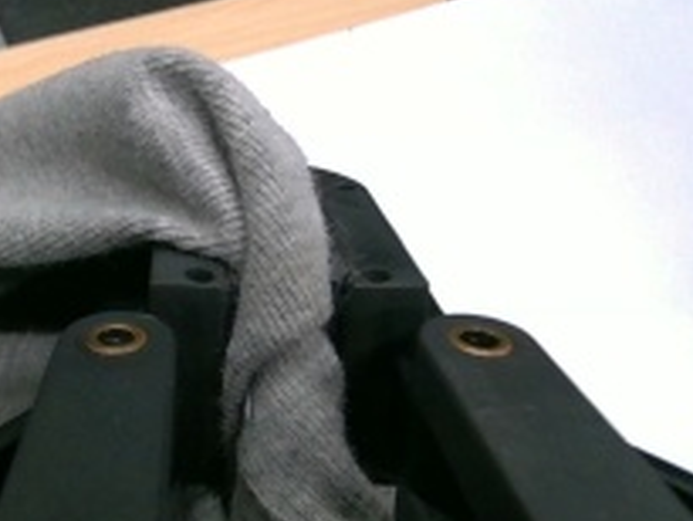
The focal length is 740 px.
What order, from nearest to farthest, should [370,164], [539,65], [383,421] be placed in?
1. [383,421]
2. [370,164]
3. [539,65]

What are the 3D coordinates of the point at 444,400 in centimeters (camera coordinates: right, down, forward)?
(0.9, 1.3, 7.4)

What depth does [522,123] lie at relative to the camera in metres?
0.485

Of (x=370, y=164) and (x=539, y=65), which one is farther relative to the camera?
(x=539, y=65)

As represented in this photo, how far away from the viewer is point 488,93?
0.499 m

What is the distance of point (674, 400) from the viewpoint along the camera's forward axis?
371 mm

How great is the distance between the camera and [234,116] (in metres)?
0.091

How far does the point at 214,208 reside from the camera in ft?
0.294

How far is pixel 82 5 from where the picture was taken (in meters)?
1.692

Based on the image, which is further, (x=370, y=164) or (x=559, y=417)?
(x=370, y=164)

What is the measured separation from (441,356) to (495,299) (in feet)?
1.031

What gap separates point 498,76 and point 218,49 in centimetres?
19.3

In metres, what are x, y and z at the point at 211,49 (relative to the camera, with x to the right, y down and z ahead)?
(-0.097, -0.152, 0.510)

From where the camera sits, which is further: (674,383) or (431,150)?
(431,150)

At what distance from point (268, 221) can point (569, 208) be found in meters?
0.377

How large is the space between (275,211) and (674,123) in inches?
19.23

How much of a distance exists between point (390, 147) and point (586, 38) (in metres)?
0.216

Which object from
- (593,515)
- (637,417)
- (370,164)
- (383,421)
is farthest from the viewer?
(370,164)

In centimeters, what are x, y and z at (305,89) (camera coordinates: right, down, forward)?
(-2.7, -10.8, 46.2)

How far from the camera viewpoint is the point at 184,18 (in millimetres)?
530

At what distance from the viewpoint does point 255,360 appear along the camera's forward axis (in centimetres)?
8.7

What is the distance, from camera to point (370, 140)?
44.3 cm

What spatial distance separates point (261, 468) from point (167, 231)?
30mm
